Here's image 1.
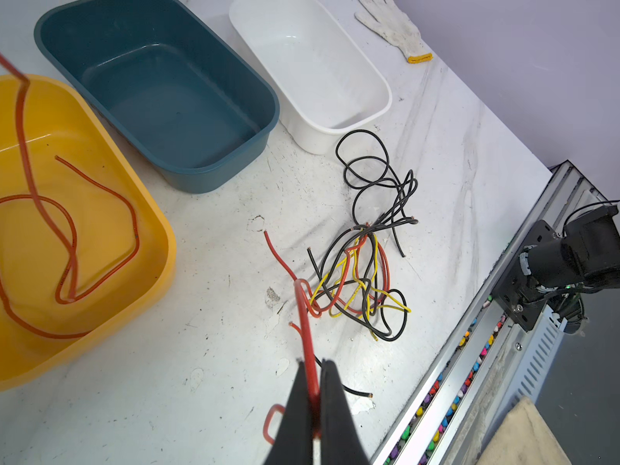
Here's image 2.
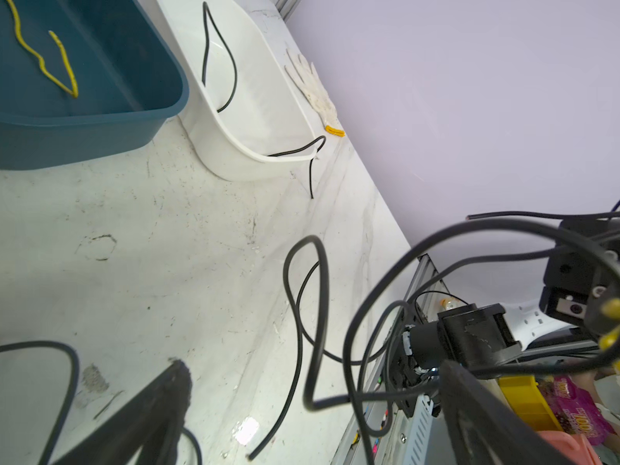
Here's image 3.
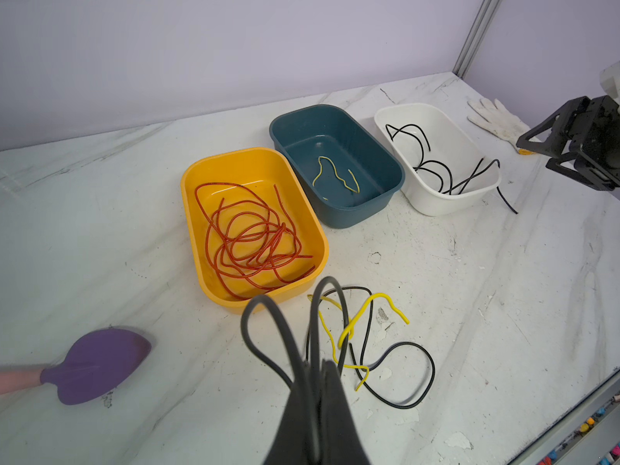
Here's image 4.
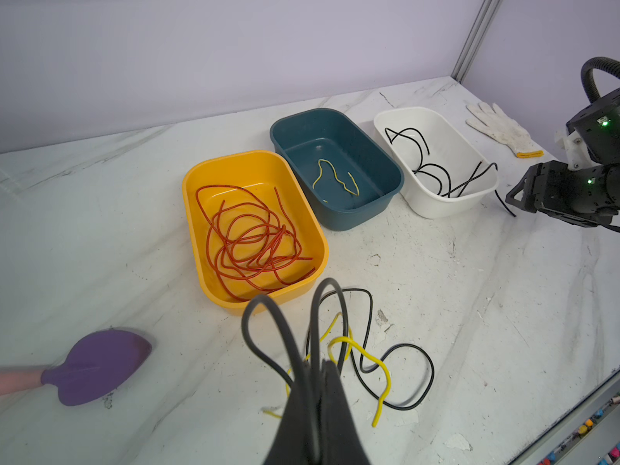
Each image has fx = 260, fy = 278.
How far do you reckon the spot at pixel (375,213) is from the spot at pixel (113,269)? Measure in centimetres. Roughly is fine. 40cm
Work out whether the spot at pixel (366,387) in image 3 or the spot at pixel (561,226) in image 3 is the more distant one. The spot at pixel (561,226) in image 3
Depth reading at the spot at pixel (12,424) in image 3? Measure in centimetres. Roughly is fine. 28cm
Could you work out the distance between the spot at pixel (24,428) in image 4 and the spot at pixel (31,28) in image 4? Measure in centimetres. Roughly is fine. 53cm
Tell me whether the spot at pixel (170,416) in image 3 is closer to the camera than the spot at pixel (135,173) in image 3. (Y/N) Y
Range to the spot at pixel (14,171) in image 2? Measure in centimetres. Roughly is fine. 18cm
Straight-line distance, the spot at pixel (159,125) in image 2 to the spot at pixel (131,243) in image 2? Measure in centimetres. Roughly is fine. 10cm
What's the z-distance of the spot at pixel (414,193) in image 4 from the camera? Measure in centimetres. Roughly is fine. 44cm
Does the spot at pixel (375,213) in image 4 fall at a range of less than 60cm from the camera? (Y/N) Y
